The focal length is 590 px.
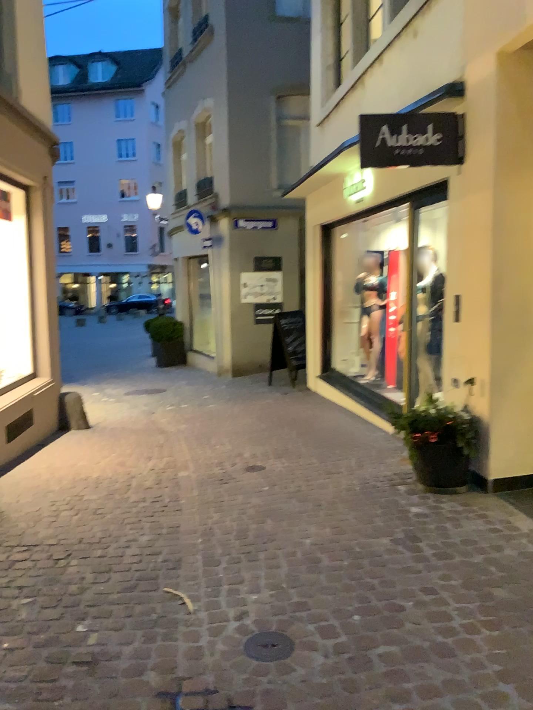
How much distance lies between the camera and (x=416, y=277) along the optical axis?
16.2ft

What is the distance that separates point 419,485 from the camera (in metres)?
4.12

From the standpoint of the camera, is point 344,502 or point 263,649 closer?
point 263,649

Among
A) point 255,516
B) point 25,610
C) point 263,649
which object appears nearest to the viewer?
point 263,649

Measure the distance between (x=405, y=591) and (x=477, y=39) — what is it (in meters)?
3.44

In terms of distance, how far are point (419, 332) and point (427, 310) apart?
0.25 m

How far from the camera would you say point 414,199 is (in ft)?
15.8

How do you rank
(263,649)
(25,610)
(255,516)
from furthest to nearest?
(255,516)
(25,610)
(263,649)

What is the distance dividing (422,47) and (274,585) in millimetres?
3813

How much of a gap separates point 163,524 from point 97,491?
900 millimetres

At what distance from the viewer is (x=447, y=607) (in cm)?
253

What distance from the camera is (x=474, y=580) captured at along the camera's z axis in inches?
109

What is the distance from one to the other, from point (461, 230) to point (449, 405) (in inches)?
51.6

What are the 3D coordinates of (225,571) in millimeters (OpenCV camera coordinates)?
(-203, 1126, 2957)

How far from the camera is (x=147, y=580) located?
2881mm

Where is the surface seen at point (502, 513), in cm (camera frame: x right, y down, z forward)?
(143, 100, 357)

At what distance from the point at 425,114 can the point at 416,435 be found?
7.59ft

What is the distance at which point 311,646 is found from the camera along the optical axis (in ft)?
7.50

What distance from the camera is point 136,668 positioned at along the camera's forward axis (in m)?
2.18

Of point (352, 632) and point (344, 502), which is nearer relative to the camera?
point (352, 632)

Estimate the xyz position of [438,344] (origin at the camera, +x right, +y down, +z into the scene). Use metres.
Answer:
(1.38, -0.03, 4.68)

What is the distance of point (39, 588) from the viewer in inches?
110
